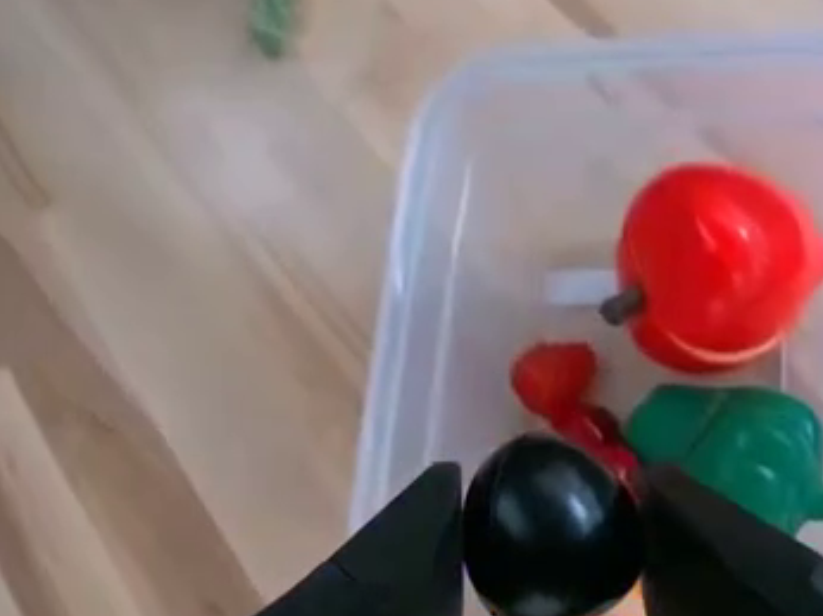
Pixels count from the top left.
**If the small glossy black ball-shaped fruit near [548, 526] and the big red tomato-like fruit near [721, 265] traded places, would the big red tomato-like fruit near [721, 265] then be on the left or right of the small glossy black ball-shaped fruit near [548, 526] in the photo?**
left

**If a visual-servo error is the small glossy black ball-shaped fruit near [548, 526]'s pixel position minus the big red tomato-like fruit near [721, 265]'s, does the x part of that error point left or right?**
left

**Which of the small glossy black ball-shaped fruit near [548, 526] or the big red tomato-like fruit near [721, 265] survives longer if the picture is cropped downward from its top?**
the small glossy black ball-shaped fruit

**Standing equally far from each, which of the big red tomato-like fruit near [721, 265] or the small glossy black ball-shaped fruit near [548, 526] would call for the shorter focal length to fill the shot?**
the big red tomato-like fruit

